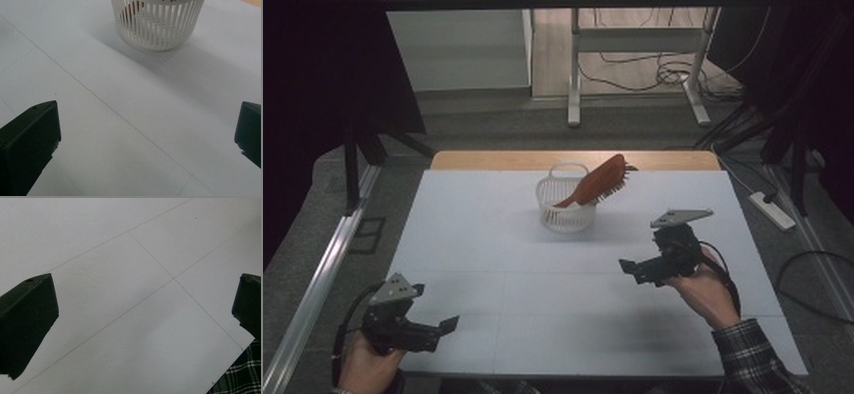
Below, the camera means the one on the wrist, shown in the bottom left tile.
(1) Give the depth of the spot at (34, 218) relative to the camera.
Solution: Roughly 24.0 cm
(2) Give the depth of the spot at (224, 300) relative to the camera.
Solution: Roughly 20.9 cm
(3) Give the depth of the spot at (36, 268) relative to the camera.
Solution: Roughly 20.7 cm
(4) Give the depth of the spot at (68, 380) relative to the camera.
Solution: Roughly 15.9 cm
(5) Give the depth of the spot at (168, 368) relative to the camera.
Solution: Roughly 17.0 cm
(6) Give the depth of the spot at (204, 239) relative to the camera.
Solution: Roughly 24.9 cm
